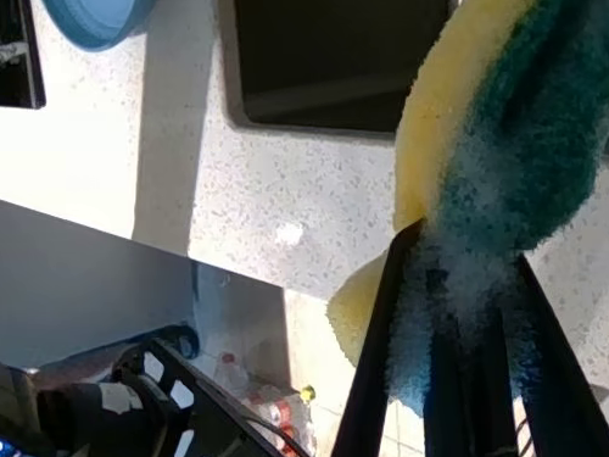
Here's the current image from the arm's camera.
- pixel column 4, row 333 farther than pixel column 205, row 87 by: 758 millimeters
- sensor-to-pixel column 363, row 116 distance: 500 millimeters
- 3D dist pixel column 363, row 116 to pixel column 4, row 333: 978 millimeters
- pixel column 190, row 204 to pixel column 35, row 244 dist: 808 millimeters
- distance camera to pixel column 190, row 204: 581 millimeters
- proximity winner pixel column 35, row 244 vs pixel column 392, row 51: pixel column 392, row 51
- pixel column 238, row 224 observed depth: 537 millimeters
